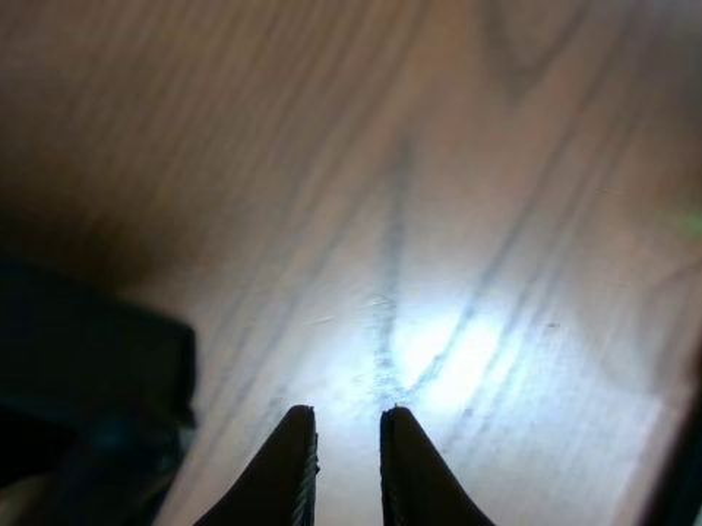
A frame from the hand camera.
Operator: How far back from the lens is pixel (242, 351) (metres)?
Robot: 0.174 m
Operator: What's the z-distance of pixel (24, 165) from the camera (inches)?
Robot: 5.9 in
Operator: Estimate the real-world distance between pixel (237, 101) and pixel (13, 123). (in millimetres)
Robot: 70 mm
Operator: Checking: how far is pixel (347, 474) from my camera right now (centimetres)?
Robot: 19.0 cm
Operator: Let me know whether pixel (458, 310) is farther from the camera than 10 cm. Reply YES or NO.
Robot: YES
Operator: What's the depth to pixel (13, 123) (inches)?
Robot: 5.8 in
